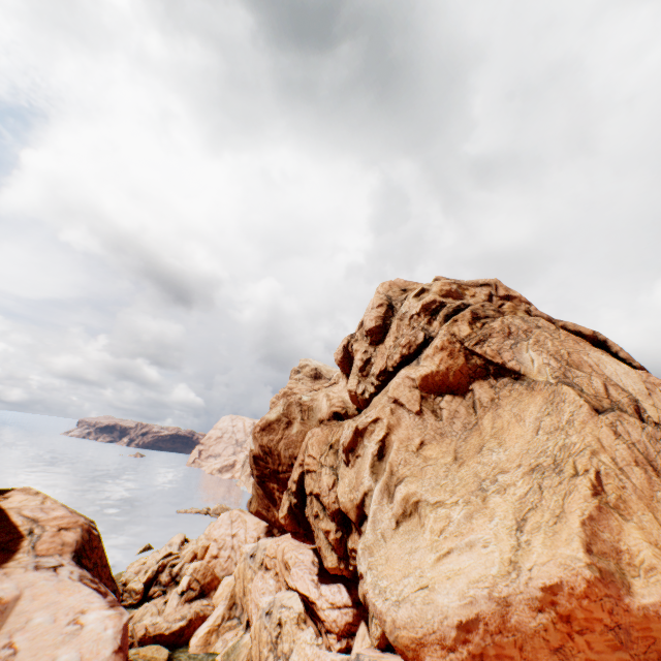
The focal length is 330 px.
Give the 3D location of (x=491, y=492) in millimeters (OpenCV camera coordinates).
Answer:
(7152, 7198, 14719)

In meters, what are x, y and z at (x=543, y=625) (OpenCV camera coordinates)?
(7.05, 9.75, 10.93)

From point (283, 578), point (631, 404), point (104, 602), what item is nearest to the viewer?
point (104, 602)

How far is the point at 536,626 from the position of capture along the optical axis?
10945 millimetres

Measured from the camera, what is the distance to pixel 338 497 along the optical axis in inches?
747

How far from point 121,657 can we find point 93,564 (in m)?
6.98

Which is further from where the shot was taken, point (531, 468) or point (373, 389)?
point (373, 389)

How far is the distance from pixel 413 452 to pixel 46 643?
57.1 ft

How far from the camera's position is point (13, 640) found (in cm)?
1288

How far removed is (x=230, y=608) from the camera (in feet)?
116

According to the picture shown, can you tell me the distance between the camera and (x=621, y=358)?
94.8 feet

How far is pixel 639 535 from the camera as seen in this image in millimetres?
12586

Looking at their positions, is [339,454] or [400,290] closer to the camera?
[339,454]

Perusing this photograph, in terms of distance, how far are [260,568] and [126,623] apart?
889 inches

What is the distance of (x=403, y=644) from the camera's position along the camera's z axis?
11094 millimetres

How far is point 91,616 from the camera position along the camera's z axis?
14.6 m

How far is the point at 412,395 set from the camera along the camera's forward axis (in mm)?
20156

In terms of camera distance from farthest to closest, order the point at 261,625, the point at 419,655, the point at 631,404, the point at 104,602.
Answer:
the point at 261,625 > the point at 631,404 > the point at 104,602 > the point at 419,655

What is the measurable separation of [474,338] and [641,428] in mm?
9187

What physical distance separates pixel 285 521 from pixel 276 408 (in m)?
14.6

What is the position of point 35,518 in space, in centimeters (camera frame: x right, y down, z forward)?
(-1694, 1083, 1898)

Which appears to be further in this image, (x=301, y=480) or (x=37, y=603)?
(x=301, y=480)

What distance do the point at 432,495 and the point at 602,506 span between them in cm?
645
